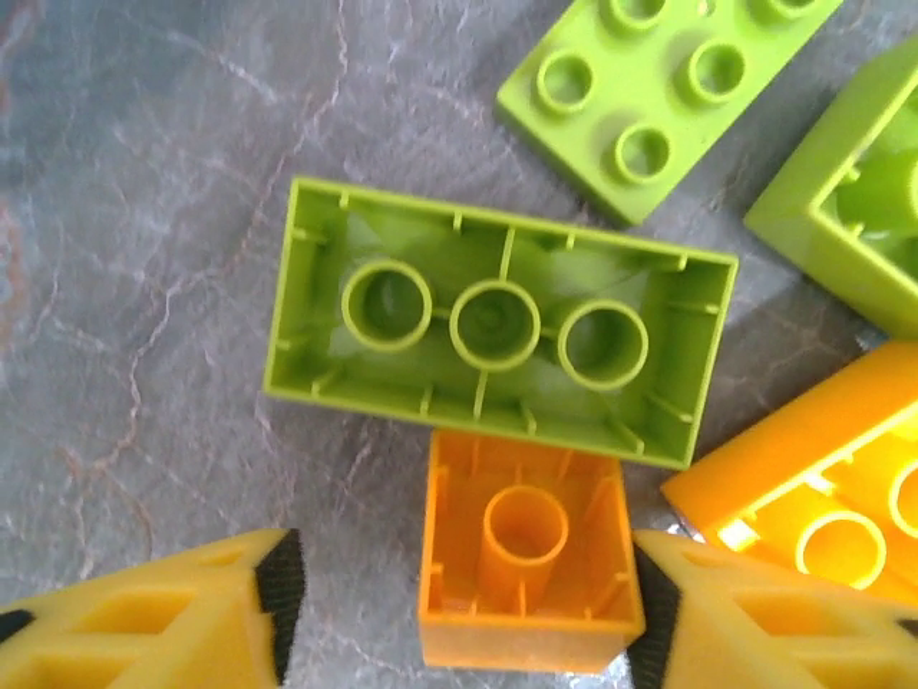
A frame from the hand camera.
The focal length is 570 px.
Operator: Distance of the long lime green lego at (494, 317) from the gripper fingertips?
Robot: 4.0 cm
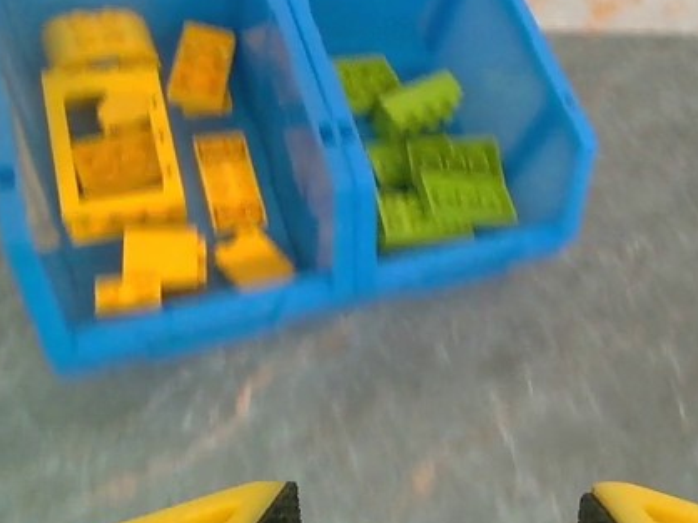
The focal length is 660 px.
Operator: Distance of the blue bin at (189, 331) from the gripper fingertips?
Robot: 26.2 cm
